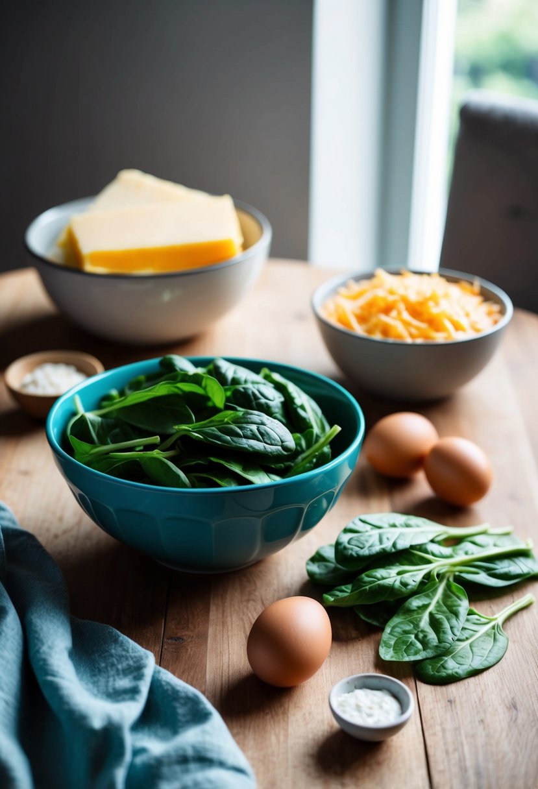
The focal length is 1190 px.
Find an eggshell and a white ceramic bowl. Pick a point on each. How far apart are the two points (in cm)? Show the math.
Eggshell: pixel (289, 642), depth ≈ 64.4 cm
White ceramic bowl: pixel (147, 292), depth ≈ 96.0 cm
Difference across the image ≈ 24.3 cm
Depth difference = 96.0 - 64.4 = 31.6 cm
Distance = √(difference across the image² + depth difference²) = √(24.3² + 31.6²) = 39.9 cm
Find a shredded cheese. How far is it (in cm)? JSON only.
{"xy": [411, 307], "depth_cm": 90.6}
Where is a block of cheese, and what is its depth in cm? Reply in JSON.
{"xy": [156, 236], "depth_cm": 97.5}
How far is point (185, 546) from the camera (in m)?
0.692
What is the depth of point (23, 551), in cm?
72.2
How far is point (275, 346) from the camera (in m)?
1.018
